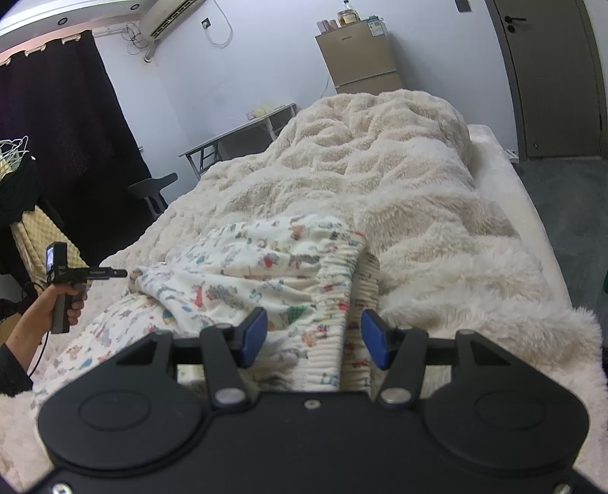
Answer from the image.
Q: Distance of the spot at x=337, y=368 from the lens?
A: 13.6 centimetres.
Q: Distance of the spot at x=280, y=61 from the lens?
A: 178.9 centimetres.
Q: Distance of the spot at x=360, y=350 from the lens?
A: 16.0 centimetres.
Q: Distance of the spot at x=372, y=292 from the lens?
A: 19.0 centimetres.
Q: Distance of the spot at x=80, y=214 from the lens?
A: 155.9 centimetres.
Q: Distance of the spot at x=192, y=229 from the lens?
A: 84.7 centimetres.
